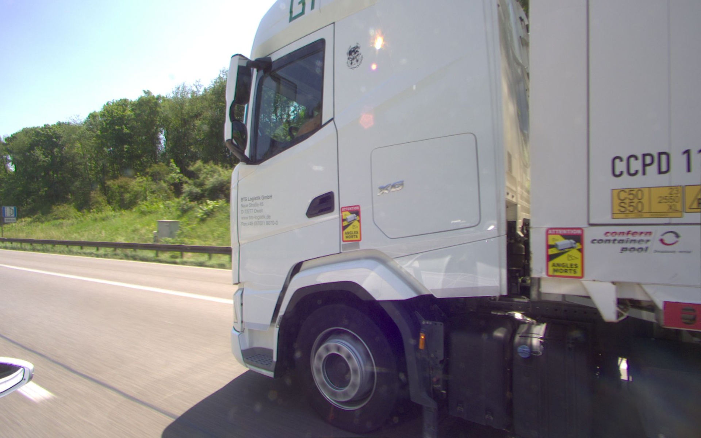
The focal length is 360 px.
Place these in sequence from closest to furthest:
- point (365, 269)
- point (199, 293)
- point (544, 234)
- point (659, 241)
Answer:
point (659, 241)
point (544, 234)
point (365, 269)
point (199, 293)

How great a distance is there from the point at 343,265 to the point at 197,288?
7.23 meters

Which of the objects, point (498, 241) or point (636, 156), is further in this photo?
point (498, 241)

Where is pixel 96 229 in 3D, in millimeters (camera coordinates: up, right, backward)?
(-240, -18684, -26340)

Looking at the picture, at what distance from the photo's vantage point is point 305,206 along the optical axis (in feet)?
9.33

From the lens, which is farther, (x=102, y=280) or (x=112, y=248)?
(x=112, y=248)

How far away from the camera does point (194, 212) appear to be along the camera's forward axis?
74.7 ft

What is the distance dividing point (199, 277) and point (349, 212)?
9.46 m

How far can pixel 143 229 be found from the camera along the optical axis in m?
22.5

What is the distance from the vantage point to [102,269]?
12792mm

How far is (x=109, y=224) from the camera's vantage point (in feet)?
85.9

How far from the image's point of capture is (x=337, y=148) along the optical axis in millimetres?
2672

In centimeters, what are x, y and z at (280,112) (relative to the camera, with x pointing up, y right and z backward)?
(77, -50, -254)

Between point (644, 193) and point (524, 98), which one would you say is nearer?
point (644, 193)

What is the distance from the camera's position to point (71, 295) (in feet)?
25.8

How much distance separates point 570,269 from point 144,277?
11600 millimetres

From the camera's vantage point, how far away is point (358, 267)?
8.61 feet

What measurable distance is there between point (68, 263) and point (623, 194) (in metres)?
18.5

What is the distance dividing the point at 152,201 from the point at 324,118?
33.8m

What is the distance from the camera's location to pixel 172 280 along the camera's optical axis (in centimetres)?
1010

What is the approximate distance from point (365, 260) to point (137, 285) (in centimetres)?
895

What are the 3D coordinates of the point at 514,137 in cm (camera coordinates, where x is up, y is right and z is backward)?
(48, 93, -203)

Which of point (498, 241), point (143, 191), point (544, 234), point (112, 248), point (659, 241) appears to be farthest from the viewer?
point (143, 191)
